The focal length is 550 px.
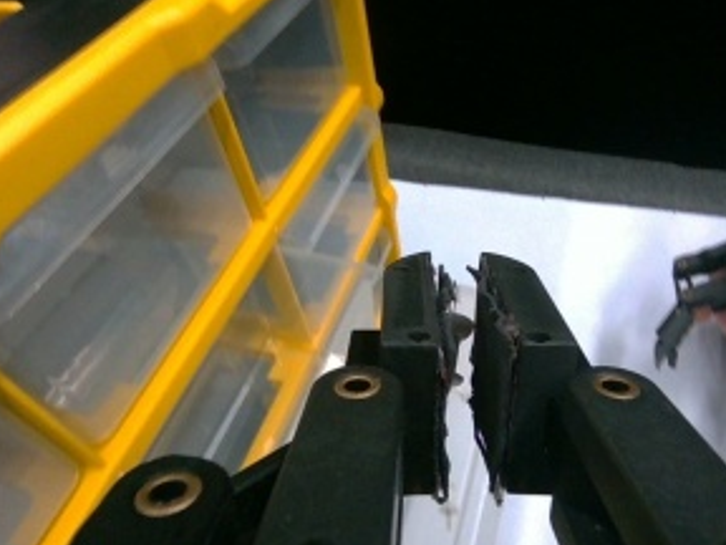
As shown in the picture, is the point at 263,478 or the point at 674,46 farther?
the point at 674,46

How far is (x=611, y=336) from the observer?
43.1cm

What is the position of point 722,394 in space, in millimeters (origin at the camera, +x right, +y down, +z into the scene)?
(267, 91, 385)

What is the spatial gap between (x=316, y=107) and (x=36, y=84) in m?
0.161

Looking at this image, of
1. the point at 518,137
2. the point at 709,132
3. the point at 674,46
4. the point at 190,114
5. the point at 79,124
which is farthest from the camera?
the point at 518,137

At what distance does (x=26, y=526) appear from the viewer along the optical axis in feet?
0.541

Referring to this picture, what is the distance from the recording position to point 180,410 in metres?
0.235

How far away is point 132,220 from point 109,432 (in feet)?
0.236

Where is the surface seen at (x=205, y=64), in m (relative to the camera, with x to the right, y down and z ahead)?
(-0.053, -0.071, 0.191)

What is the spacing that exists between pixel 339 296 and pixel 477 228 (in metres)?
0.291

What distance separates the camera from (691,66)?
1120 millimetres

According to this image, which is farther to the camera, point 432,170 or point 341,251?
point 432,170

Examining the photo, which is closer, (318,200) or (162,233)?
(162,233)

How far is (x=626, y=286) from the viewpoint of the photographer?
0.463 meters

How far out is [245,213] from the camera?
0.812 ft

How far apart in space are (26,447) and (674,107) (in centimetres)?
137.9

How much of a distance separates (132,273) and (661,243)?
463 mm

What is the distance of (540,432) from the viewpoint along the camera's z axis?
0.260 feet

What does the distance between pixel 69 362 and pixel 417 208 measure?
431 millimetres

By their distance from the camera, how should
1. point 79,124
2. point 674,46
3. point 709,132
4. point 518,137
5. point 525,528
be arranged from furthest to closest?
point 518,137, point 709,132, point 674,46, point 525,528, point 79,124

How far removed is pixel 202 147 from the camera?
0.215 metres

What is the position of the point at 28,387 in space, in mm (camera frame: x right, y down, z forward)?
(-93, 32, 160)

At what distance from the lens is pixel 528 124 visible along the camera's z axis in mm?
1378
